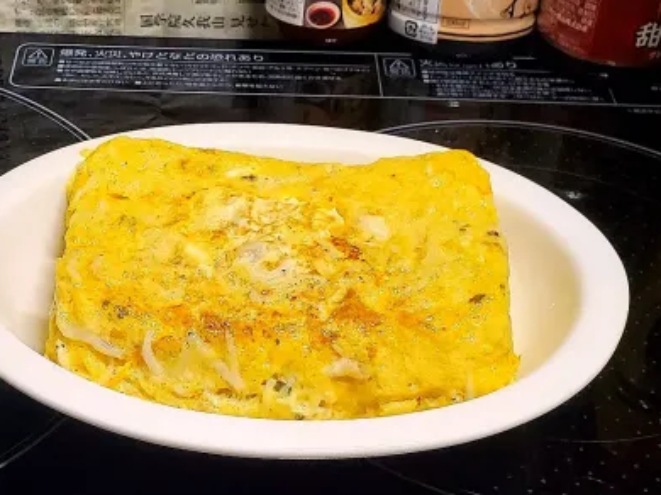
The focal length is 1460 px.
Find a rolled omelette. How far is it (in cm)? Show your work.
Location: (282, 283)
Edge pixels: (58, 266), (505, 297)
Span in pixels = sqrt((505 - 58)**2 + (297 - 266)**2) = 448 px
Physical span ~ 11.9 cm
Depth = focal length * physical span / span in pixels = 1460 * 11.9 / 448 = 38.8 cm
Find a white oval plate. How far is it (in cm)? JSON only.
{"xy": [539, 297], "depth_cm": 41.9}
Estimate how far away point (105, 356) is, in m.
0.384
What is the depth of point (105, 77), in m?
0.565
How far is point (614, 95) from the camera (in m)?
0.552
